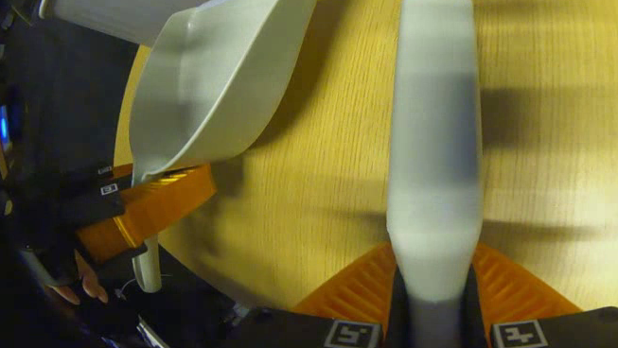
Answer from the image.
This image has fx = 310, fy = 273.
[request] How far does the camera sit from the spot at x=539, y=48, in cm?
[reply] 9.2 centimeters.
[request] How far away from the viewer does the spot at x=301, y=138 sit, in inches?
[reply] 6.8 inches.
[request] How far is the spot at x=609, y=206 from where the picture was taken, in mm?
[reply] 77 millimeters.
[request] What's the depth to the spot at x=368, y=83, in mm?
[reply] 146 millimeters.
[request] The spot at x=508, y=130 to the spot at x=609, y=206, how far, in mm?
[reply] 60 millimeters.
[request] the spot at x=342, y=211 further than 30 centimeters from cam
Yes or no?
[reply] No.
